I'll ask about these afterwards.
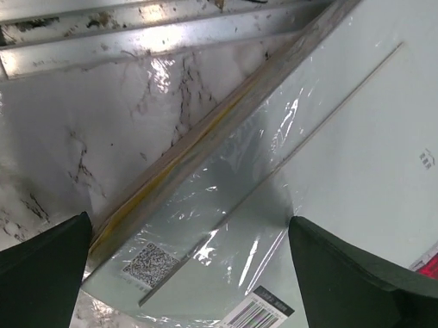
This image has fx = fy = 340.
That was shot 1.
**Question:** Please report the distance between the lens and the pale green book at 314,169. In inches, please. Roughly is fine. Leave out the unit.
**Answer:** 6

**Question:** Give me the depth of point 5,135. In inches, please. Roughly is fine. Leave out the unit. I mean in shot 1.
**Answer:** 5

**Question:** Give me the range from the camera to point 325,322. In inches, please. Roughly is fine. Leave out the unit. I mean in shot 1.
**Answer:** 4

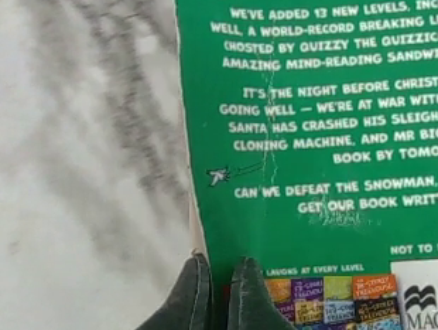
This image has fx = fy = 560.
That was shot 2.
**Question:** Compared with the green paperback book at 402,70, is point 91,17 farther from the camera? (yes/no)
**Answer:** Yes

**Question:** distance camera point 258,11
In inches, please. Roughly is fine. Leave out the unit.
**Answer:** 6

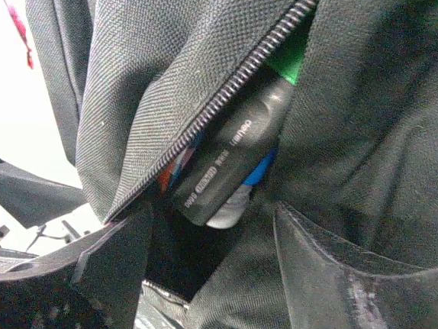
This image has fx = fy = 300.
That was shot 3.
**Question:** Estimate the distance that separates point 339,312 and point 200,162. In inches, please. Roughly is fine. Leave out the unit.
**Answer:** 3

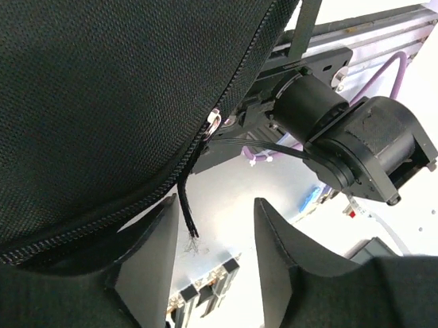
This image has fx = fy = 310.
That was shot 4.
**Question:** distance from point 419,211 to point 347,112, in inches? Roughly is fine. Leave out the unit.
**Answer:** 4

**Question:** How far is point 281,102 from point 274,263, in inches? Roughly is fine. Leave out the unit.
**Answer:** 10

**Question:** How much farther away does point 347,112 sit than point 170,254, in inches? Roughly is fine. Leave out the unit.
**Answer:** 6

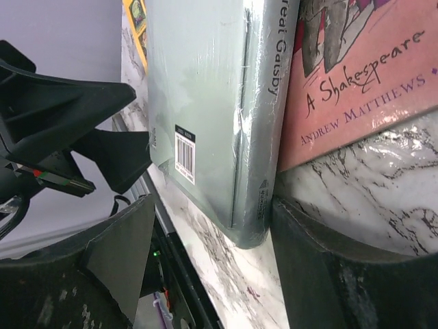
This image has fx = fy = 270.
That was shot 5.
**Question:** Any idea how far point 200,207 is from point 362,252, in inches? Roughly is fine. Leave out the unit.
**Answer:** 4

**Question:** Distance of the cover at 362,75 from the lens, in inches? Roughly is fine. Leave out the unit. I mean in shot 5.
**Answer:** 4

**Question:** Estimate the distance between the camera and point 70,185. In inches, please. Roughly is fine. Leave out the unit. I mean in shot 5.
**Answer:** 9

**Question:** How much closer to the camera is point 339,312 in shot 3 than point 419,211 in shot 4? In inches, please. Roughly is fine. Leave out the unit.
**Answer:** 8

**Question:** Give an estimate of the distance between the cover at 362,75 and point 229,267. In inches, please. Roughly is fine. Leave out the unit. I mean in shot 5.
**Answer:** 7

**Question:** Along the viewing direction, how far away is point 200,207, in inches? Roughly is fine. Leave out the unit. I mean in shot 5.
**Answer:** 7

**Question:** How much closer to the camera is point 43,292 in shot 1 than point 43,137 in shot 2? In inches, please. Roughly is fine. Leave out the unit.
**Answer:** 4

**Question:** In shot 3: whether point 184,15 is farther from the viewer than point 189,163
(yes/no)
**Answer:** No

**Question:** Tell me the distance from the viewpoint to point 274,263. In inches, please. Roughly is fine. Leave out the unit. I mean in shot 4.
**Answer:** 3

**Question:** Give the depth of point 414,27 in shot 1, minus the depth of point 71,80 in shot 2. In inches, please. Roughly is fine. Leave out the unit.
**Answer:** -2

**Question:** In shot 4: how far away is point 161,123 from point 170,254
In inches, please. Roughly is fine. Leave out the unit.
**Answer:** 2

